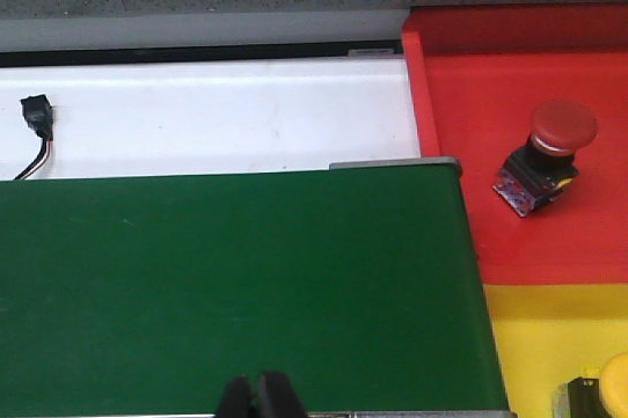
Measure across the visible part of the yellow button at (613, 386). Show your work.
Actual span ≈ 2.8 cm
Edges: (613, 358), (613, 417)
Span in the image = 417 - 358 = 59 px
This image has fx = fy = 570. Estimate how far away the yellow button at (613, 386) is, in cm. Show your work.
Depth = focal length · actual span / span in the image = 570 · 2.8 / 59 = 27.1 cm
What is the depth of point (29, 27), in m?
0.48
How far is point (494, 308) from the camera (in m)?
0.36
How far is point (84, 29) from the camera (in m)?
0.48
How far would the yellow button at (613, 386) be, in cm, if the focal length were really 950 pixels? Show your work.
Depth = focal length · actual span / span in the image = 950 · 2.8 / 59 = 45.1 cm
